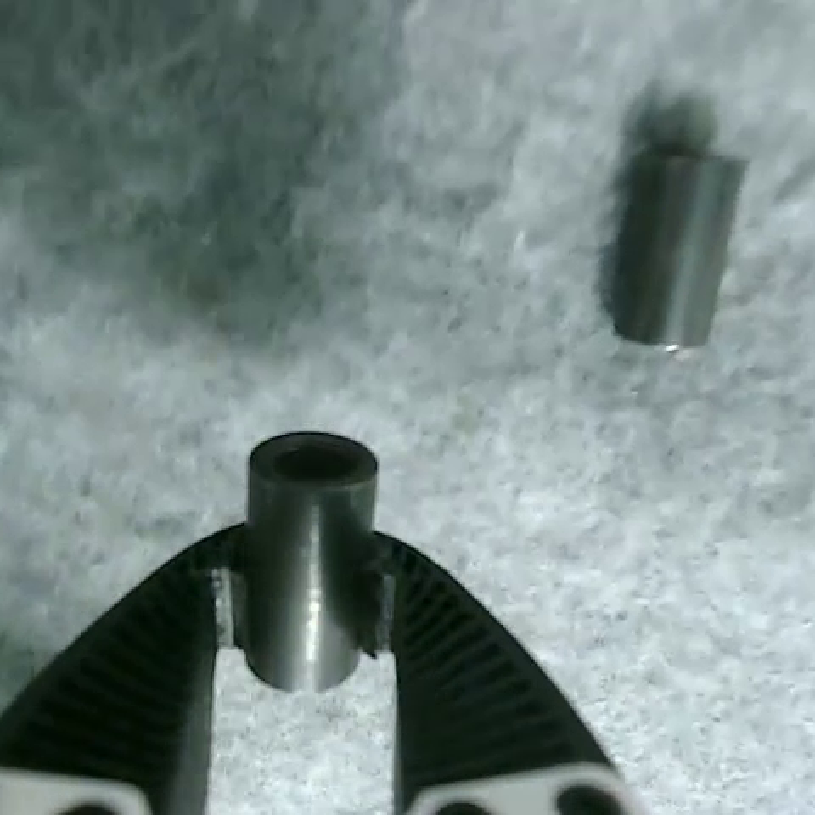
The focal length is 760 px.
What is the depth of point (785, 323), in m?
0.157
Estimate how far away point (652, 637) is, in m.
0.185
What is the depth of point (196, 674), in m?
0.095
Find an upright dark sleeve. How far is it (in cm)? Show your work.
Position in the image: (313, 550)
Edge pixels: (295, 433), (309, 689)
Apparent size = sqrt((309 - 295)**2 + (689 - 433)**2) = 256 px
True size ~ 3.7 cm
Distance = focal length * true size / apparent size = 760 * 3.7 / 256 = 11.0 cm
